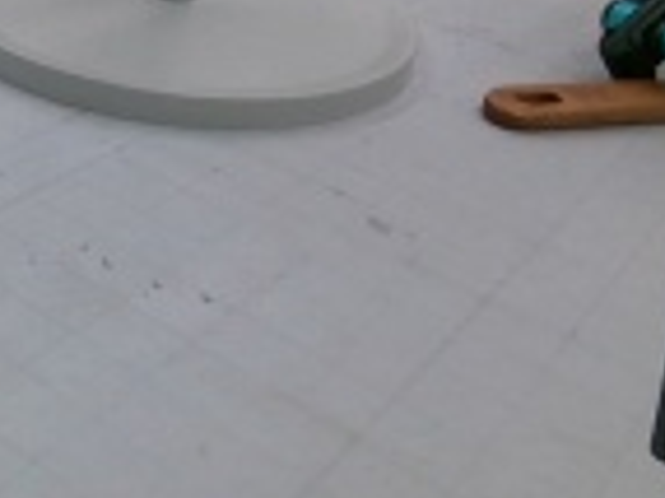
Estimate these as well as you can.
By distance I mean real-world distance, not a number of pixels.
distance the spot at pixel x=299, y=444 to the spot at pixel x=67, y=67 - 18 cm
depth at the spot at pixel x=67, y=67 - 36 cm
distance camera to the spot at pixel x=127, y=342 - 26 cm
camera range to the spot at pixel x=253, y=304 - 28 cm
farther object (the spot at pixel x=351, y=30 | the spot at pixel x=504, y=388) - the spot at pixel x=351, y=30
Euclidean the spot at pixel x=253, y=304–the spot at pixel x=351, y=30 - 20 cm
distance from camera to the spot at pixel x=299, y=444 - 24 cm
